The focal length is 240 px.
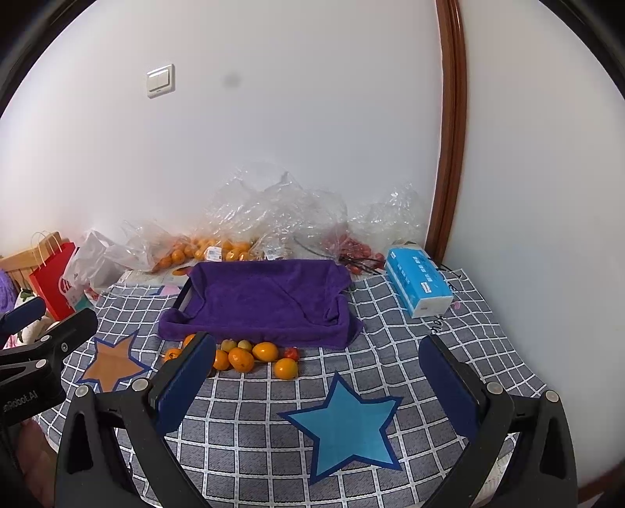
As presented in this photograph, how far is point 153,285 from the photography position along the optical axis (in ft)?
1.637

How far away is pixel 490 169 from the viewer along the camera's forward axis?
43.5 cm

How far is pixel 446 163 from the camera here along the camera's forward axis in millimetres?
563

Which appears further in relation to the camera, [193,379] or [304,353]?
[304,353]

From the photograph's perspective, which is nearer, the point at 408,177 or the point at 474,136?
the point at 474,136

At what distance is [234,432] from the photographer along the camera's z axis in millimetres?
246

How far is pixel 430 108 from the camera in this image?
1.671 feet

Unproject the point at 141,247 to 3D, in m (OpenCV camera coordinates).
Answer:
(-0.431, -0.045, 0.477)

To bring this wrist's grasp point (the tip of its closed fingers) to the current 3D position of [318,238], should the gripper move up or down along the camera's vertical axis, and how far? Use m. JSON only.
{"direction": "up", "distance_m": 0.097}

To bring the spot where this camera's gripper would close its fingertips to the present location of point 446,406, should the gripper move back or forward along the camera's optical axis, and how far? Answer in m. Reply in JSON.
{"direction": "back", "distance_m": 0.055}

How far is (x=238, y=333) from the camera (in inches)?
14.41

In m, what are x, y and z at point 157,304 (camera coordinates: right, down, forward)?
(-0.358, 0.086, 0.448)

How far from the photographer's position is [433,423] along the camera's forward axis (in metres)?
0.250

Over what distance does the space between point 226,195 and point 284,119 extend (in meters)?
0.239

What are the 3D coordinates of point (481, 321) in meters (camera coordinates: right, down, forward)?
(0.344, 0.115, 0.412)

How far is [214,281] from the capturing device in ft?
1.691

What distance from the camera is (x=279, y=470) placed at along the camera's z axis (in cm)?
21.2

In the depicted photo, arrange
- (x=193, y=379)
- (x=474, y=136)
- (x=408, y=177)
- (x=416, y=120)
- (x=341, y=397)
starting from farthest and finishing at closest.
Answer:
1. (x=408, y=177)
2. (x=416, y=120)
3. (x=474, y=136)
4. (x=341, y=397)
5. (x=193, y=379)

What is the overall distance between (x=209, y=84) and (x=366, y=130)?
16.87 inches

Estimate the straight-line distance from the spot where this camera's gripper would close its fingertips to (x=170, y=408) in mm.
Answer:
87

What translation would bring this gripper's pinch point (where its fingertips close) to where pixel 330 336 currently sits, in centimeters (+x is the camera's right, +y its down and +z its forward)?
(2.0, 7.6, 24.3)

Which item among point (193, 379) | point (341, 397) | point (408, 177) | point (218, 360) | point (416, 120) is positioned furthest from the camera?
point (408, 177)

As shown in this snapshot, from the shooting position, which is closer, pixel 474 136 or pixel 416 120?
pixel 474 136

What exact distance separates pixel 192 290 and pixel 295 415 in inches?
13.69

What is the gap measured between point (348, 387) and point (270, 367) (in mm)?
124

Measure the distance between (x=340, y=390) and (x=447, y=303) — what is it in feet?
0.867

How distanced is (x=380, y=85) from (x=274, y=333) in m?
0.625
